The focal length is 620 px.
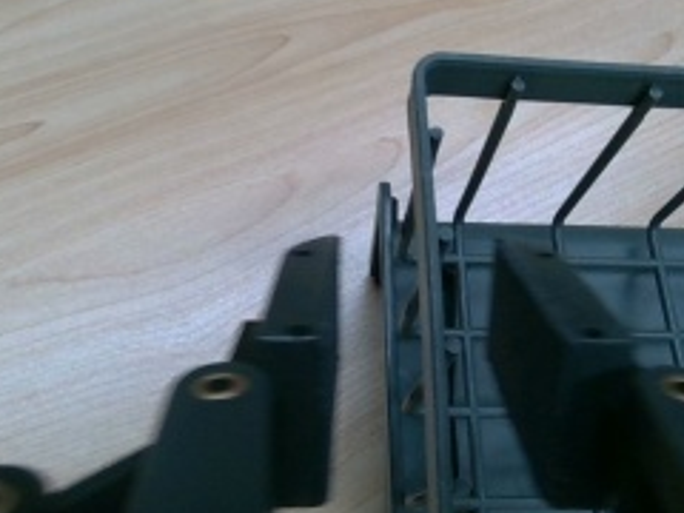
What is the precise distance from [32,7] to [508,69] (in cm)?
21.6

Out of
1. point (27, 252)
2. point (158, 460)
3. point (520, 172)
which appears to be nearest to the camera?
point (158, 460)

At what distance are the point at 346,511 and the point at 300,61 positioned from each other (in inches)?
6.52

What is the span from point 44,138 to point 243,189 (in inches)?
2.96

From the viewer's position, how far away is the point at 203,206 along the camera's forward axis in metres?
0.216

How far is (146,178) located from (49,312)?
0.056 meters

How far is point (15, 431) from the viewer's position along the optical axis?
18.1cm

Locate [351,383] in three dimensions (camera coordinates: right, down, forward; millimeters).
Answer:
(3, 39, 191)

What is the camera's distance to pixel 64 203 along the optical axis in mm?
214

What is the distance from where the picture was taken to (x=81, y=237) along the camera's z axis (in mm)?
209

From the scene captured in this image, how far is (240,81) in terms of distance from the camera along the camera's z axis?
0.239 metres

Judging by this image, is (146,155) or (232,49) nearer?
(146,155)

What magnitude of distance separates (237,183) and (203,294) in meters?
0.043

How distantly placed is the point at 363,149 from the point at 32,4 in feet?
0.485

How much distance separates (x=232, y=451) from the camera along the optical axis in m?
0.061

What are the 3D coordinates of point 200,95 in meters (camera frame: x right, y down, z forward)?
(-0.053, -0.061, 0.235)

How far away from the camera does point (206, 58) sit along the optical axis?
0.796 ft

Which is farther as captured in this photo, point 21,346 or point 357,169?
point 357,169

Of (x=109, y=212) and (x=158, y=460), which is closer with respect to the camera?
(x=158, y=460)

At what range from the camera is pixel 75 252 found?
20.7 cm

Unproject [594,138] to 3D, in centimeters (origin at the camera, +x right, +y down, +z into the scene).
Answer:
(9.8, -4.6, 23.7)

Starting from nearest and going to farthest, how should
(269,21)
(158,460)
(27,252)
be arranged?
1. (158,460)
2. (27,252)
3. (269,21)

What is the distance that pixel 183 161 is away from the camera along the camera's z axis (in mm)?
224
